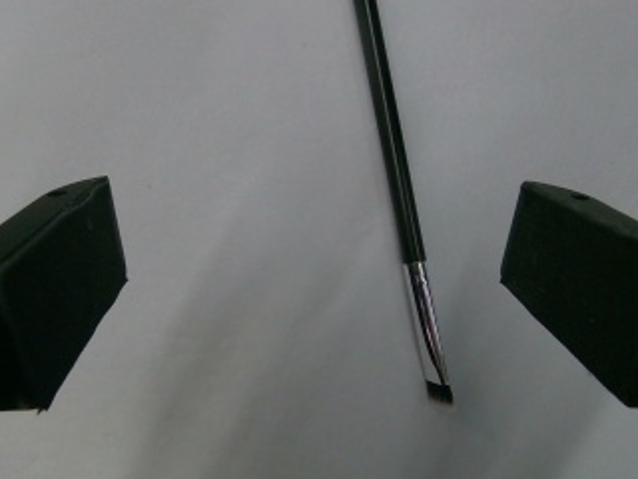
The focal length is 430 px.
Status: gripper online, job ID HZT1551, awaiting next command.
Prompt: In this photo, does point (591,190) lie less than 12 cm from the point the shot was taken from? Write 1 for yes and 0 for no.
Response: 0

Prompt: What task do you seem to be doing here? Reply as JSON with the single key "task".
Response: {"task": "picking up or putting down a thin brush"}

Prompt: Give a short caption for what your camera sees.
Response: Slim angled brush between open gripper fingers

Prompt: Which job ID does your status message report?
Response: The job ID is HZT1551.

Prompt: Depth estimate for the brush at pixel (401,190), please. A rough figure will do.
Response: Looks like 15 cm.

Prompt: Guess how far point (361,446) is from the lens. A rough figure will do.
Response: Maybe 15 cm.

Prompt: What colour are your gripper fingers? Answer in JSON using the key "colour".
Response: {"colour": "black"}

